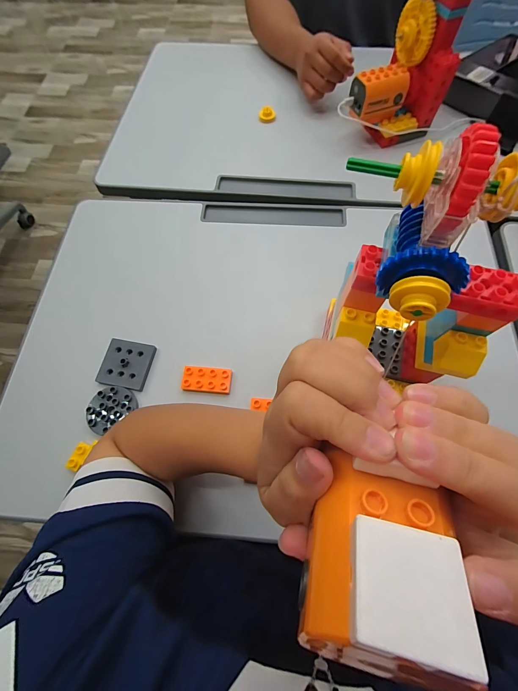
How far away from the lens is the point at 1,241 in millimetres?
1137

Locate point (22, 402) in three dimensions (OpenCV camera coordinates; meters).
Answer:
(-0.326, 0.079, 0.416)

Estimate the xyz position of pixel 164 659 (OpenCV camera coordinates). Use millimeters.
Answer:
(-55, 182, 175)

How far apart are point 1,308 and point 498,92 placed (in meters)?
1.54

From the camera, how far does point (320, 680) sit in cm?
18.3

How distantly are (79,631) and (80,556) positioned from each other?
0.04 metres

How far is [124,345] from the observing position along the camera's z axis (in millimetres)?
412

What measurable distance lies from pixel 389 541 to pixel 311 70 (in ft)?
2.38

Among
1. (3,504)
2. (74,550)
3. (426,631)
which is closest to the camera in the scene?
(426,631)

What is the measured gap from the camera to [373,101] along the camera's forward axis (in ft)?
1.63

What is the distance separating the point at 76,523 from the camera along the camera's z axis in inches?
8.97

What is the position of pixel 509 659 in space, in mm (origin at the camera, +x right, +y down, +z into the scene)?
(155, 195, 187)

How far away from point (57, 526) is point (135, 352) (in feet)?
0.74

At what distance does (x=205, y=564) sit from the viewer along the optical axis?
0.815ft

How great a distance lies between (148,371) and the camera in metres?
0.41

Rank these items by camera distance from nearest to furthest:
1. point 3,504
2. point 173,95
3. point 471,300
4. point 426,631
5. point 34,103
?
point 426,631 < point 471,300 < point 3,504 < point 173,95 < point 34,103

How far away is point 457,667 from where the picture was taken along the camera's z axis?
75 mm

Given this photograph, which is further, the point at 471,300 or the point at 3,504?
the point at 3,504

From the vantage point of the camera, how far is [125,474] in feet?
0.91

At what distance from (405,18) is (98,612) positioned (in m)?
0.80

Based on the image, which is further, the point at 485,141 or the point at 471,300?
the point at 471,300

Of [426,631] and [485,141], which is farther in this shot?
[485,141]

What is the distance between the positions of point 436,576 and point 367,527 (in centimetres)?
2.1
